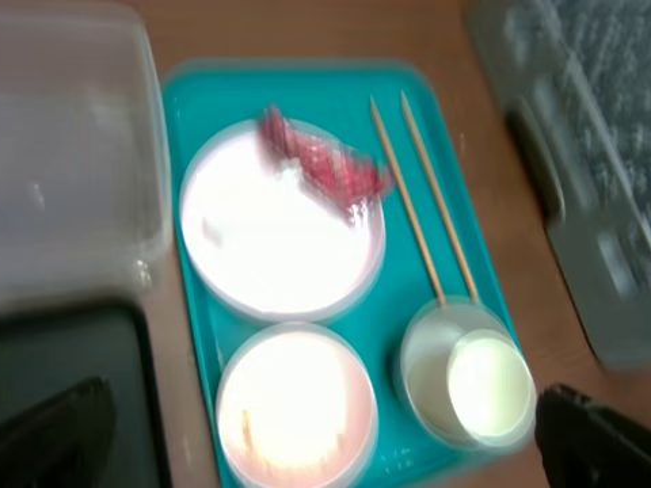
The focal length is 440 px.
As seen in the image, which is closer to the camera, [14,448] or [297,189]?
[14,448]

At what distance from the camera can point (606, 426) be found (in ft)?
0.239

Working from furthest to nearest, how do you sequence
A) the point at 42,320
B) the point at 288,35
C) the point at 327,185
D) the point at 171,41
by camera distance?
the point at 288,35 > the point at 171,41 > the point at 327,185 > the point at 42,320

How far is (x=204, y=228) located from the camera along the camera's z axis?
0.376 metres

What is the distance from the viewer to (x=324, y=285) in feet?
1.323

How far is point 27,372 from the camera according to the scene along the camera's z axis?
1.036ft

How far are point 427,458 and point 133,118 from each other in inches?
15.64

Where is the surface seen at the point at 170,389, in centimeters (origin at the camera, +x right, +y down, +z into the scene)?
(-12.1, 11.3, 34.2)

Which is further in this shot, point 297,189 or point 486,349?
point 297,189

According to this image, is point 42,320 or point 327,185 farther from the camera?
point 327,185

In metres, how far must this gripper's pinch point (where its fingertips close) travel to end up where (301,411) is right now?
0.277

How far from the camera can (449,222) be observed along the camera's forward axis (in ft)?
1.544

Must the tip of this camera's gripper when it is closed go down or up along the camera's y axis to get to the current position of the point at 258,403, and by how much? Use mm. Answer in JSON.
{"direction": "down", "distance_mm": 91}

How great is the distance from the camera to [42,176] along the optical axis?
0.357 meters

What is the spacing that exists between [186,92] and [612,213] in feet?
1.446

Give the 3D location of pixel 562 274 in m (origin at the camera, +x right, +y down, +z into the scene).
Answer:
(0.276, 0.036, 0.509)

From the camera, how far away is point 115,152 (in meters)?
0.380

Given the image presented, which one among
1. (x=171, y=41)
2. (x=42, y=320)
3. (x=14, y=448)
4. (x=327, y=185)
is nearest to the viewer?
(x=14, y=448)

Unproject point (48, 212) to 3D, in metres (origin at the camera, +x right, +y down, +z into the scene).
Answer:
(-0.222, -0.025, 0.351)

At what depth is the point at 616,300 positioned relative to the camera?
1.485 feet

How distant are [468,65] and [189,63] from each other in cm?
34.8

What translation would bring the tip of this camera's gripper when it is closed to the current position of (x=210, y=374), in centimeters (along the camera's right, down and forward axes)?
(-9.1, 7.1, 25.8)

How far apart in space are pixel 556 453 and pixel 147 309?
32.8 cm

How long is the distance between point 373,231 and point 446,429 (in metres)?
0.184

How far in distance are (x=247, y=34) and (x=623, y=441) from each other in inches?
19.49

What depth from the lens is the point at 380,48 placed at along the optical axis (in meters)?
0.527

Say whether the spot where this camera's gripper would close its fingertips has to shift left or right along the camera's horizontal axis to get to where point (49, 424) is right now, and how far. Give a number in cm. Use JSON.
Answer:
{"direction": "left", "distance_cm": 4.6}
